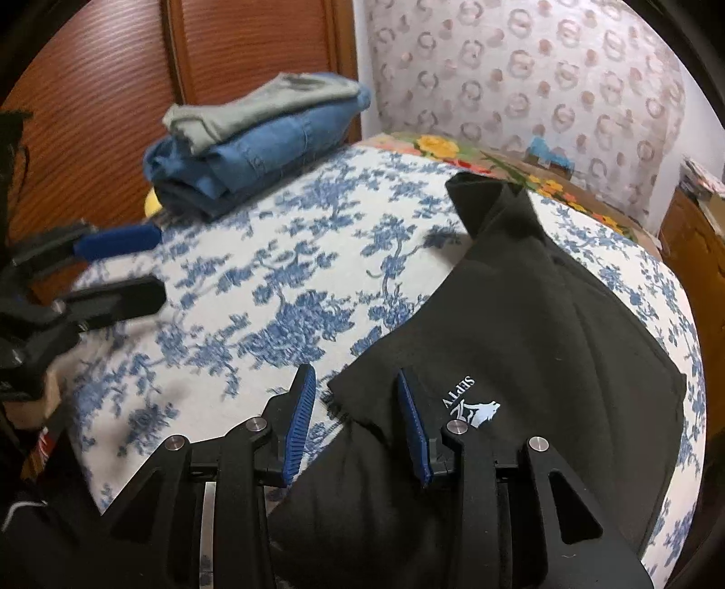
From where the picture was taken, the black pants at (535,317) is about 4.5 inches away.
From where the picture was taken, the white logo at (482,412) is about 4.2 inches away.
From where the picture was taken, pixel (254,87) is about 27.9 inches away.
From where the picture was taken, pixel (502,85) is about 47.5 inches away.
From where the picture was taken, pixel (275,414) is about 3.3 inches away.
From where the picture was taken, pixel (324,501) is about 3.6 inches away.
